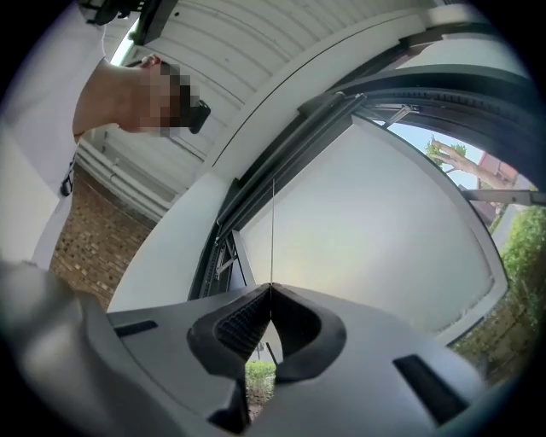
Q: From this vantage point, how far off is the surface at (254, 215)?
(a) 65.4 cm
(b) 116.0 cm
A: a
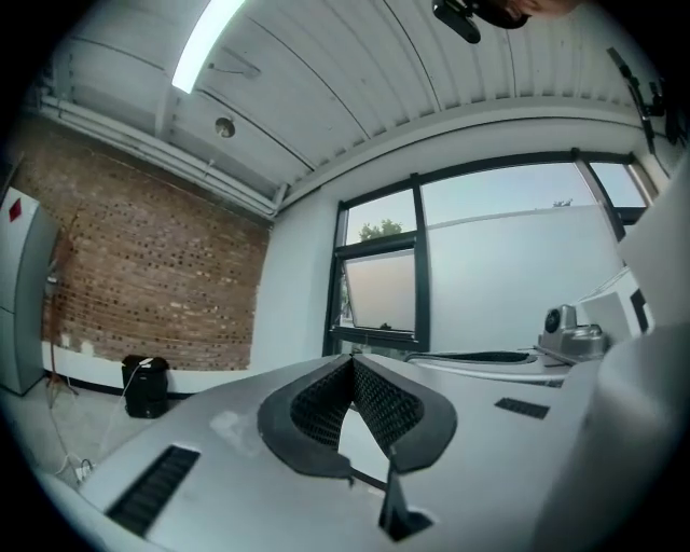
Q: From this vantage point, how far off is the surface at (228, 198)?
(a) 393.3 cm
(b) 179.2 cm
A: b
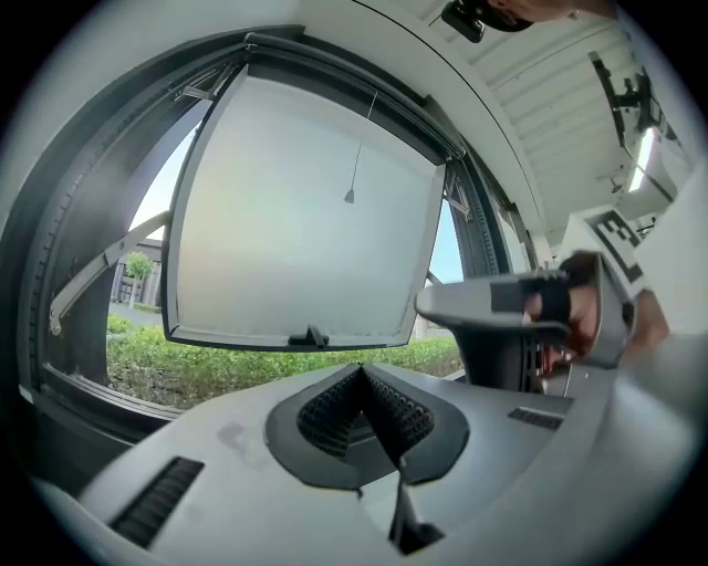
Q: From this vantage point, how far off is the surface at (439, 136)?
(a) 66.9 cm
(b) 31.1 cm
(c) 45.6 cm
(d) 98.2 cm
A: c
